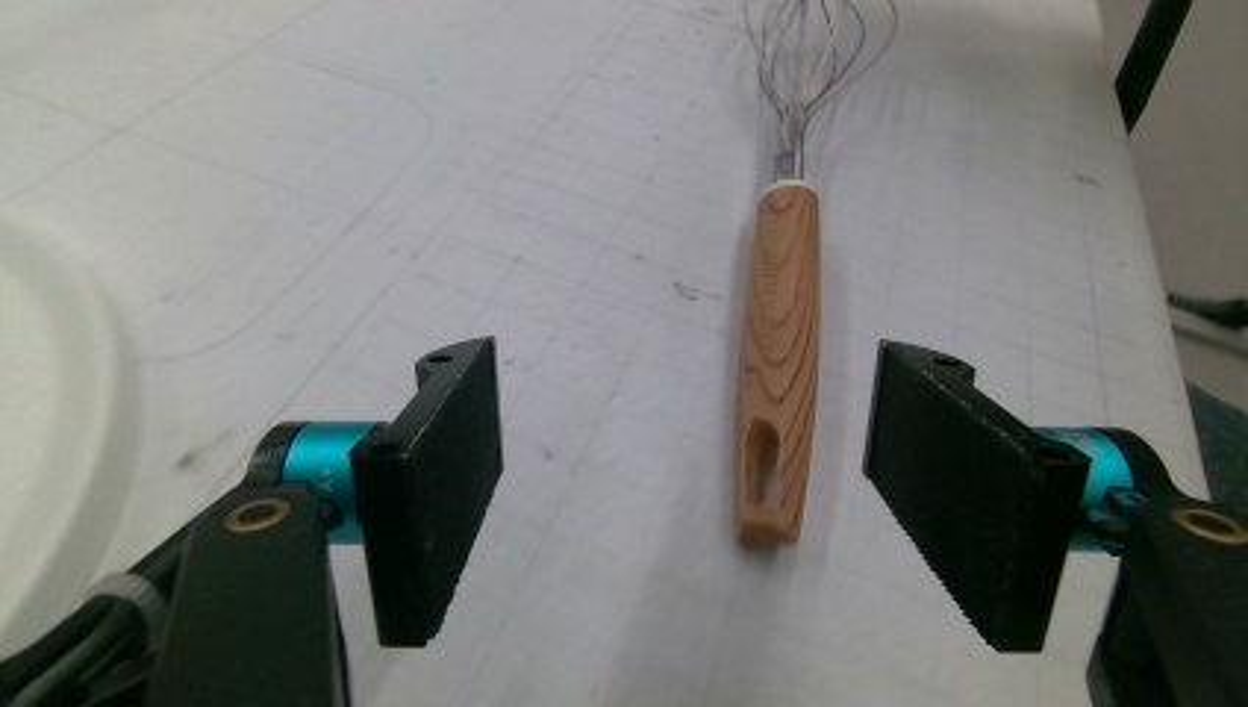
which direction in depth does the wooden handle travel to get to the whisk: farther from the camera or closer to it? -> farther
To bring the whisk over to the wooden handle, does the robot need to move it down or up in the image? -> down
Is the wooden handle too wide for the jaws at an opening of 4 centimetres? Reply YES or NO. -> NO
